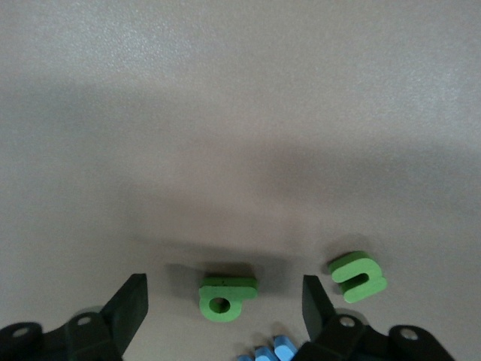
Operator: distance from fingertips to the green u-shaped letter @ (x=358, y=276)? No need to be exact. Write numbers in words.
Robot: seven centimetres
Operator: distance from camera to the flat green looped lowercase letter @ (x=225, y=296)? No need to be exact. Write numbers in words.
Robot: sixteen centimetres
